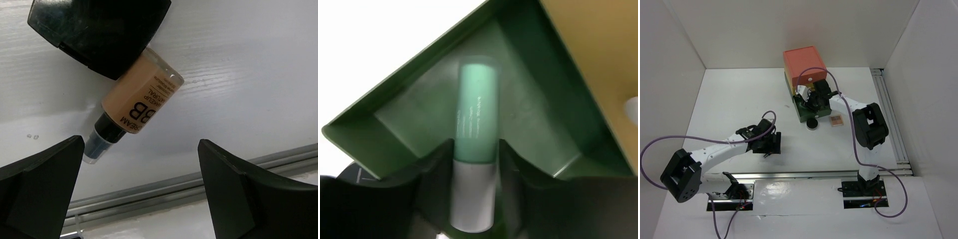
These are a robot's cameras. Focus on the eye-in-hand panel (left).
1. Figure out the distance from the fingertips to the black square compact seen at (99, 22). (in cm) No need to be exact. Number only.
8
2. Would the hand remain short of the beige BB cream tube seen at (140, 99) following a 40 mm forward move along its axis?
No
